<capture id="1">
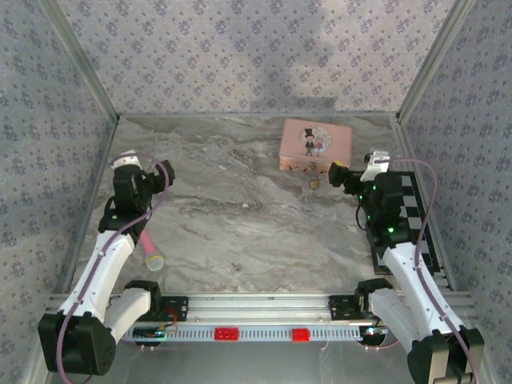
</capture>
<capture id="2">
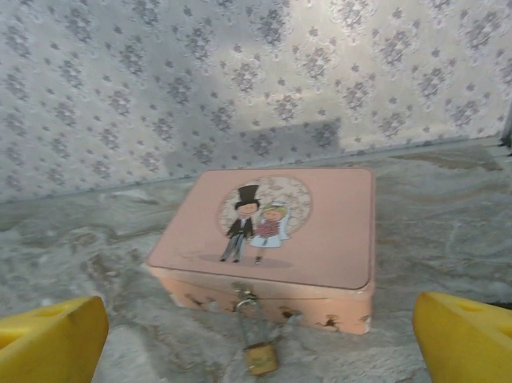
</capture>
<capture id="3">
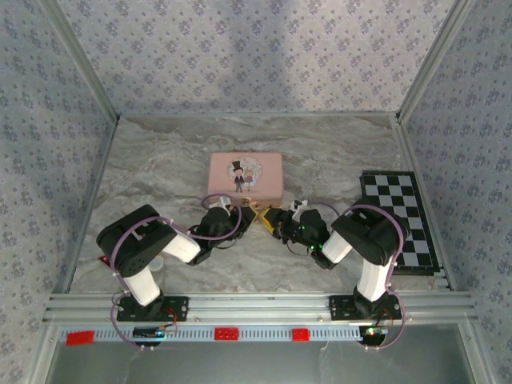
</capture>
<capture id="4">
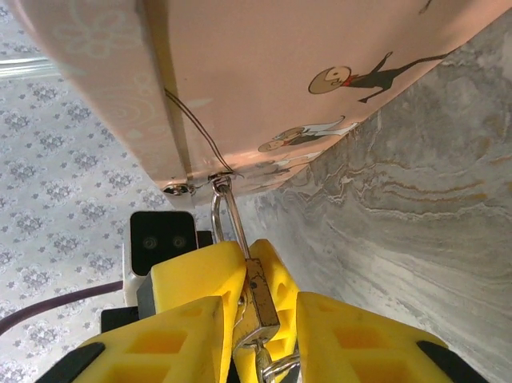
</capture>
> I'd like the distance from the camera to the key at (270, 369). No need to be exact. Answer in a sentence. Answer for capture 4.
Relative to the camera, the key at (270, 369) sits at a depth of 12 cm.
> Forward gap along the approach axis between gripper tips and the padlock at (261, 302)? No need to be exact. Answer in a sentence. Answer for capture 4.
Ignoring sideways offset, the padlock at (261, 302) is ahead of the fingertips along the gripper's pointing direction by 1 cm.
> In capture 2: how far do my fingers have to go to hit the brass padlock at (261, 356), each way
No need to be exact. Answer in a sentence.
The three-part move needed to put the fingertips on the brass padlock at (261, 356) is 0 cm right, 21 cm down and 14 cm forward.
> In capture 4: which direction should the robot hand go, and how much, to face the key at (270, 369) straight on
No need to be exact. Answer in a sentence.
The horizontal and vertical correction to target the key at (270, 369) is 0 cm right and 4 cm down.
